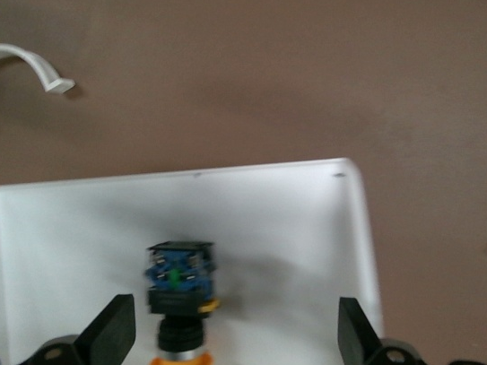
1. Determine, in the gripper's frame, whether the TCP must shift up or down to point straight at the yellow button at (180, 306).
down
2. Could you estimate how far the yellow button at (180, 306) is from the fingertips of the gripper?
56 millimetres
